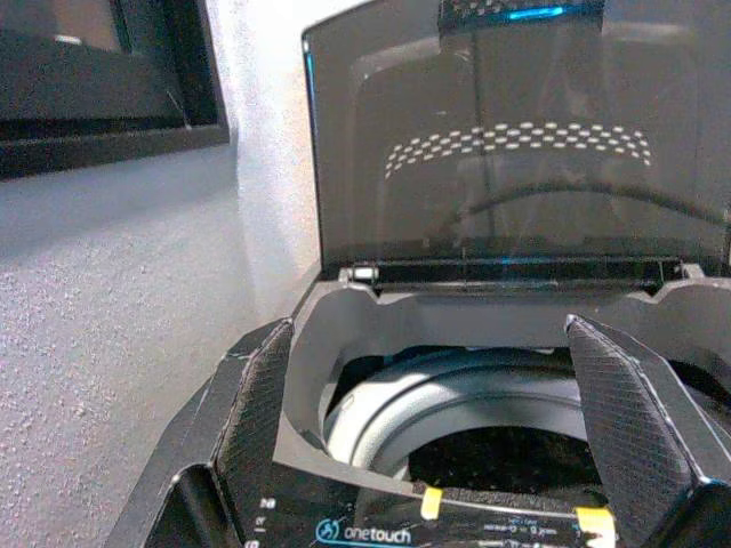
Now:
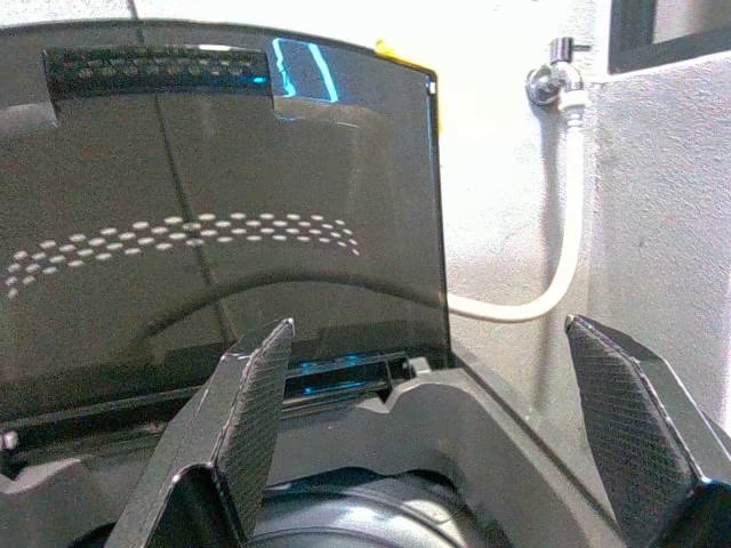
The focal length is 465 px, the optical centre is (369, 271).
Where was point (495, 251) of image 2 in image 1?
hidden
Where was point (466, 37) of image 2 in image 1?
hidden
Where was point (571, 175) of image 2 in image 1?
out of view
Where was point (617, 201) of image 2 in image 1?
out of view
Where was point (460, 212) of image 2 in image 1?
hidden
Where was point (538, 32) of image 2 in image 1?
out of view
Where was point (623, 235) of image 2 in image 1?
out of view
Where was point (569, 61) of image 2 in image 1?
out of view
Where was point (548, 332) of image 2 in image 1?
out of view
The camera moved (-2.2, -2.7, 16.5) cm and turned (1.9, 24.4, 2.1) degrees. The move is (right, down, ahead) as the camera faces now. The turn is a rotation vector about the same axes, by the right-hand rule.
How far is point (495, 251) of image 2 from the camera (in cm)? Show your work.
Match in image 1: hidden, so can't triangulate
Estimated depth ~ 63.1 cm
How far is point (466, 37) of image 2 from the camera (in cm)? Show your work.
Match in image 1: hidden, so can't triangulate
Estimated depth ~ 54.4 cm
